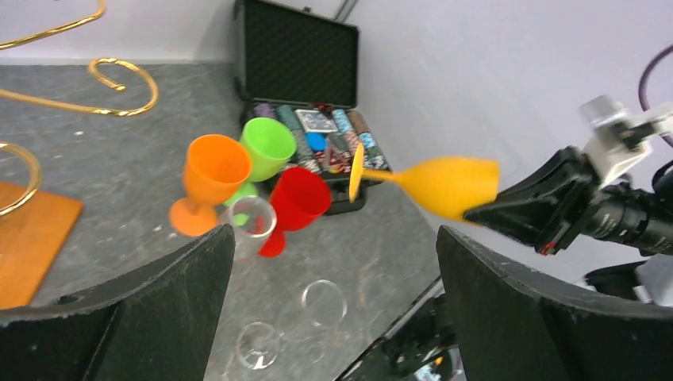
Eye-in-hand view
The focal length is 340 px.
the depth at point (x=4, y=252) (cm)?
About 40.2 cm from the camera.
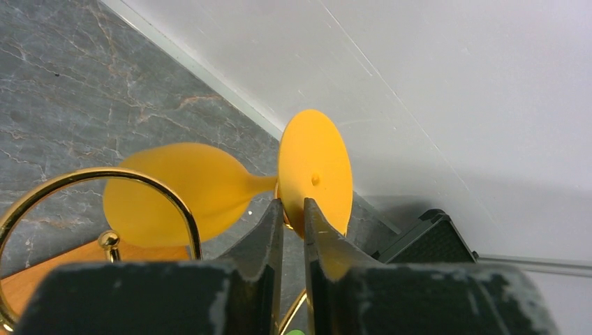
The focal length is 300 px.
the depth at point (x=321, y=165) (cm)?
About 16.3 cm from the camera.
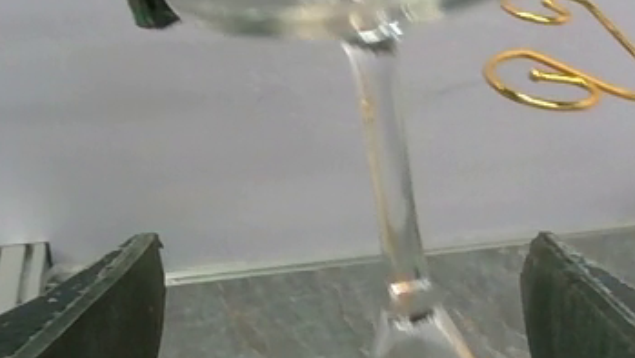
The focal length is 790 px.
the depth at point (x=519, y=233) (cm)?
About 83.4 cm from the camera.
